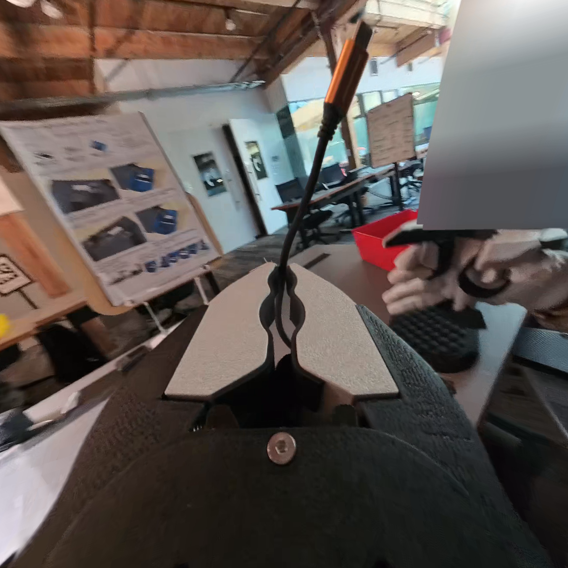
Query: Guess how far the spot at (256,5) is from the lens. I need it in m.
Result: 3.60
Query: Camera-to-spot at (379,128) range? I need it in m.
Result: 1.40
Query: Between the spot at (134,192) and the spot at (379,128), what's the distance? I need it in m.
Result: 1.41
Query: From the camera, how far is the spot at (142,7)? I need it in m.
Result: 2.99
Query: How far apart, point to point, are the spot at (142,7) and the spot at (99,90)? I need it in m.
Result: 1.67
Query: Tell me the distance from the viewpoint to the spot at (437,242). I need it in m.
Result: 0.23
Query: Which object lies further away from the lens, the spot at (99,90) or the spot at (134,192)?
Result: spot at (99,90)
